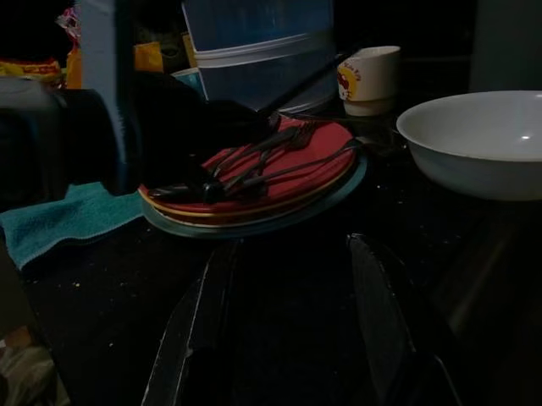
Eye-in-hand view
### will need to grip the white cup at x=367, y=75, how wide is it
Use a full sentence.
A gripper closing on the white cup at x=367, y=75 needs an opening of about 3.0 inches.

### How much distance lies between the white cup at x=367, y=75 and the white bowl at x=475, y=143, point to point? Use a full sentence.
The 3D distance between the white cup at x=367, y=75 and the white bowl at x=475, y=143 comes to 7.2 inches.

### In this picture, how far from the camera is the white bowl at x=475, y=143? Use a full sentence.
The camera sees the white bowl at x=475, y=143 at a depth of 12.4 inches.

